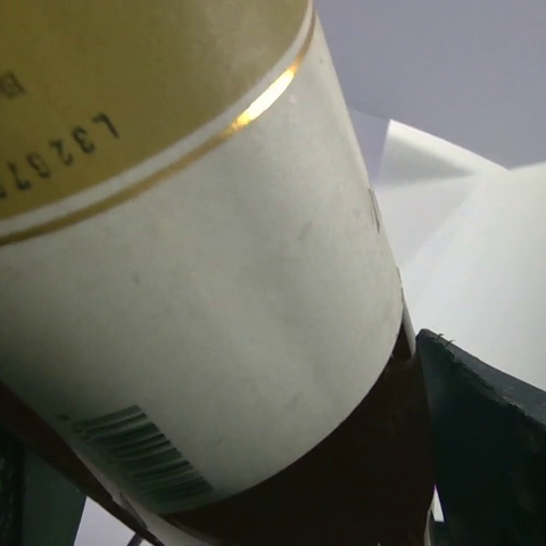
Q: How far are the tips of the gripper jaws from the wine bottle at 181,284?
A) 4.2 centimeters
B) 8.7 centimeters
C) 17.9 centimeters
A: B
